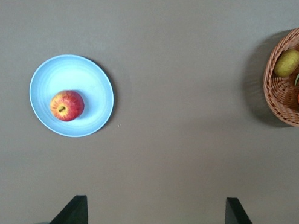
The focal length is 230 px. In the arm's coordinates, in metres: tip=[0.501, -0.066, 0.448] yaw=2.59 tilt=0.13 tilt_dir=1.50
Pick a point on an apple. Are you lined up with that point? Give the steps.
Apple: at (67, 105)
Where the gripper would land: (156, 111)
Error right in the image: about -0.201 m
Error up in the image: about 0.029 m
Image right, in the arm's axes = (cos(yaw), sin(yaw)) = (cos(2.59), sin(2.59)) = (-0.852, 0.524)
Image up, in the arm's axes = (-sin(yaw), cos(yaw)) = (-0.524, -0.852)
Move = error right * image right + error up * image up = -0.201 * (-0.852, 0.524) + 0.029 * (-0.524, -0.852) = (0.156, -0.130) m
Target = tip + move = (0.501, -0.066) + (0.156, -0.130) = (0.657, -0.196) m
Length of the move = sqrt(0.156^2 + (-0.130)^2) = 0.203 m
Lined up (within 0.02 m)? 0.203 >= 0.02, so no
